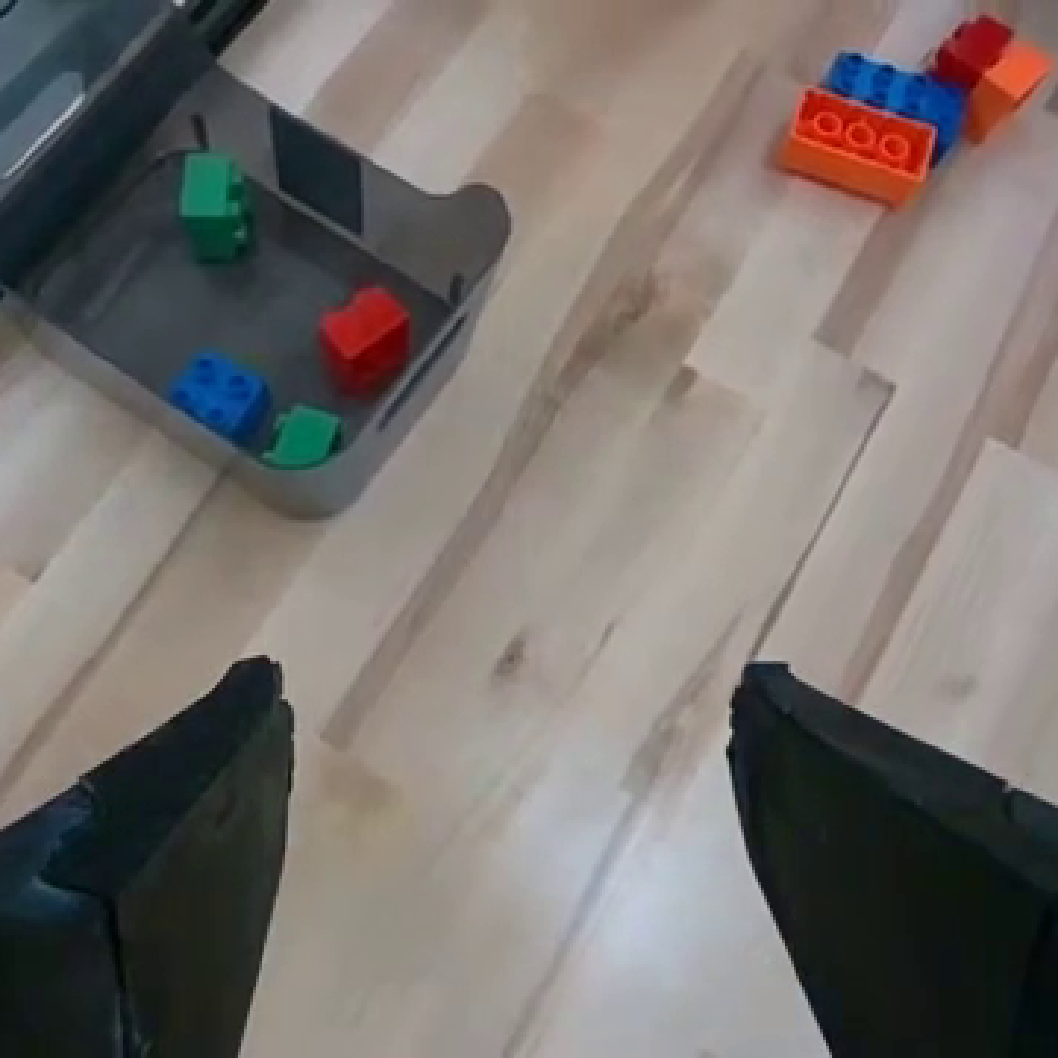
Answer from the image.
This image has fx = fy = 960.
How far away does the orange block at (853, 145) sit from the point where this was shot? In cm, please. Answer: Roughly 43.7 cm
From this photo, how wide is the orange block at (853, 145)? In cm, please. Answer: Roughly 4.1 cm
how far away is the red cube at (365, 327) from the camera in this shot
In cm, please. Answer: Roughly 38.8 cm
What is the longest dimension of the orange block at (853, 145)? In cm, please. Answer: Roughly 6.6 cm
